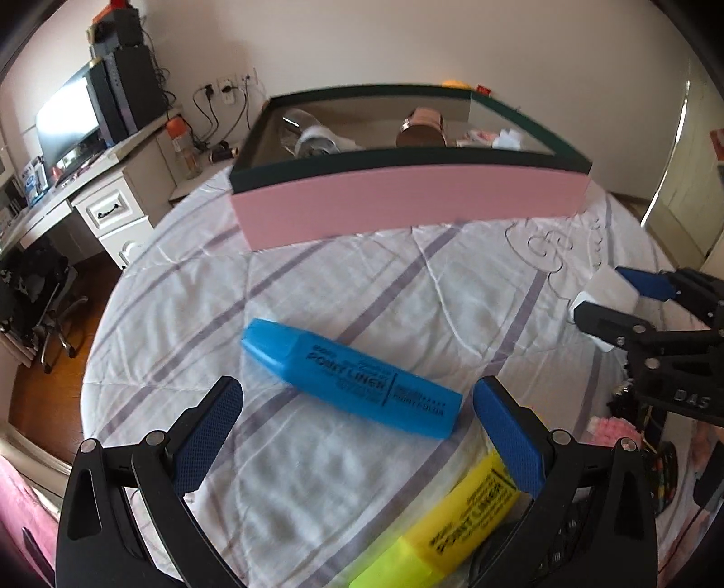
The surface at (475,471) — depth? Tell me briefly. I'd say 8.6cm.
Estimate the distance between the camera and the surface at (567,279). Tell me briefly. Depth: 14.8cm.
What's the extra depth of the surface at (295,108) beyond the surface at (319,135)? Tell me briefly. About 12.2cm.
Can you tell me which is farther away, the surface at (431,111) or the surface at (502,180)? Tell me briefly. It would be the surface at (431,111).
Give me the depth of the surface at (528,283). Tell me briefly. The camera is 14.9cm from the surface at (528,283).
